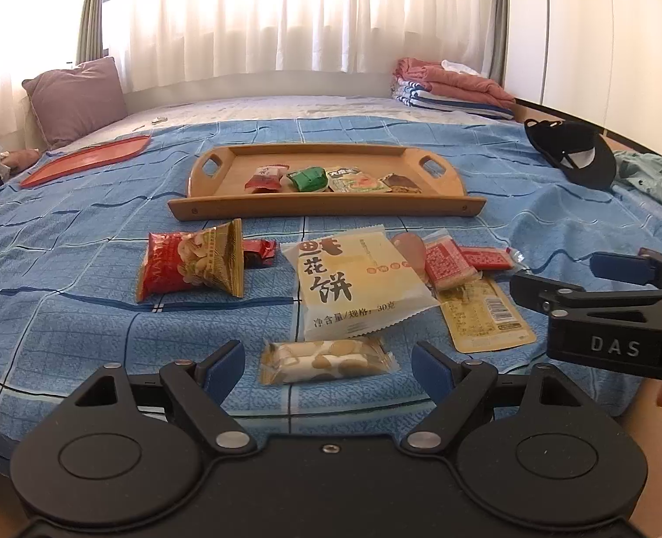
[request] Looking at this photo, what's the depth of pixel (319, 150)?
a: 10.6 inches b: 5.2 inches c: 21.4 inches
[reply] c
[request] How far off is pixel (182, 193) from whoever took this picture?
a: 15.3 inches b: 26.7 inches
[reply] a
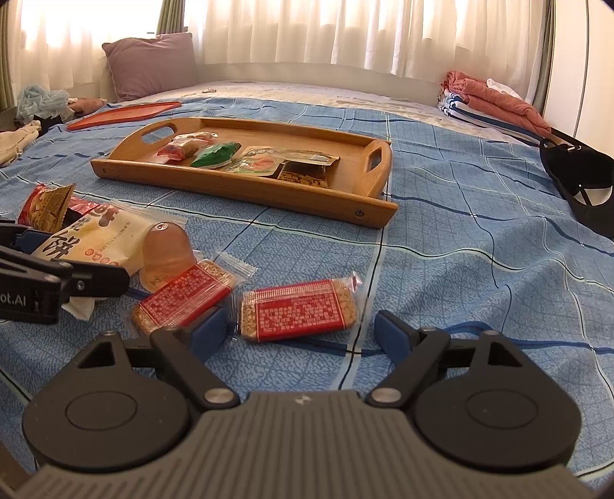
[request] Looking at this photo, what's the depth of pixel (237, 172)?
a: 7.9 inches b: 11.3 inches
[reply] b
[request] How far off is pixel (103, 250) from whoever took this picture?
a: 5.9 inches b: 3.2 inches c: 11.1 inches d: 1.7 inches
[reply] a
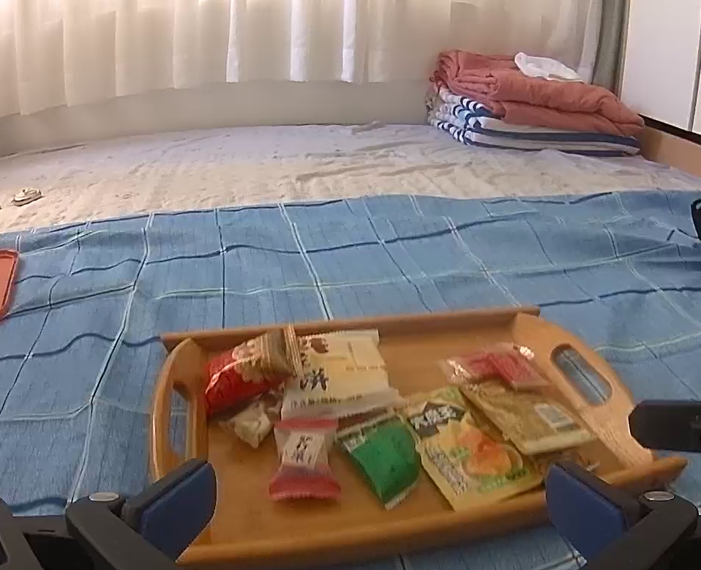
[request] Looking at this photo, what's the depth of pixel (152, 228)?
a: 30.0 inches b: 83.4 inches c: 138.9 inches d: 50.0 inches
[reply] a
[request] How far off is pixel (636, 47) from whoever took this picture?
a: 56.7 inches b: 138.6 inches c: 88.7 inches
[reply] a
